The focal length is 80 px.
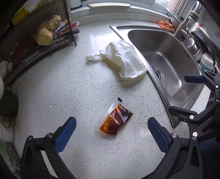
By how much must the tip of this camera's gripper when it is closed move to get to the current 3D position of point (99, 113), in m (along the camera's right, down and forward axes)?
(-0.021, 0.005, 0.026)

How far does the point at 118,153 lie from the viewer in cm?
13.4

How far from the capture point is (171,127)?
6.10 inches

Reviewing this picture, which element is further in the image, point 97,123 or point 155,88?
point 155,88

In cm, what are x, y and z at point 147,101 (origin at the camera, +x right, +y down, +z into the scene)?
(8.0, 1.9, 17.2)

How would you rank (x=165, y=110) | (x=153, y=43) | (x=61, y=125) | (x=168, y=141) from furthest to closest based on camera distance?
(x=153, y=43) → (x=165, y=110) → (x=61, y=125) → (x=168, y=141)

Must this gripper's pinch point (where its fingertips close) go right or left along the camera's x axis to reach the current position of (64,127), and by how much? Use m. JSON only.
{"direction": "left", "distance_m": 0.052}

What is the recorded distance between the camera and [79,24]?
240 millimetres

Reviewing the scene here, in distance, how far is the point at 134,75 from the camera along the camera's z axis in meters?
0.170

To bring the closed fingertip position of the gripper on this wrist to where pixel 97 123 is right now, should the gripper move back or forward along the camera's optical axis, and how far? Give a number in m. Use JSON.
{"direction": "forward", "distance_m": 0.020}

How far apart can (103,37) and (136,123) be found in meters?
0.261

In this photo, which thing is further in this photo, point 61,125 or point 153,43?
point 153,43

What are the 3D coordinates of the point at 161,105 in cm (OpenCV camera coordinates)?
(12.0, 3.0, 17.1)

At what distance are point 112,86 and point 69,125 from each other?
0.388 feet

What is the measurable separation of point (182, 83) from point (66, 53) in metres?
0.643

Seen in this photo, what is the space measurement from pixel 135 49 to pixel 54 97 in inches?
9.94

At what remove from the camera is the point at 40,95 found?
0.154m

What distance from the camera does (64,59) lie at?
19.0cm

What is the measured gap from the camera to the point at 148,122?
10.3 centimetres

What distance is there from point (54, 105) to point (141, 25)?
0.445 metres

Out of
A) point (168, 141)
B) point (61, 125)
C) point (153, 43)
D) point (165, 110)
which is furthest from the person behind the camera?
point (153, 43)

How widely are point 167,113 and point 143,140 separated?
8.7cm

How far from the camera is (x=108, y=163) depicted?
0.125m

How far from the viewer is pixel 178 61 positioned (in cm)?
38.1

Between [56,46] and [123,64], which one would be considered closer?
[123,64]

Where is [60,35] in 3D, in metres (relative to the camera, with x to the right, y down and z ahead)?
(-0.133, -0.152, 0.153)

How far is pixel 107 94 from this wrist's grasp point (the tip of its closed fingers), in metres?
0.051
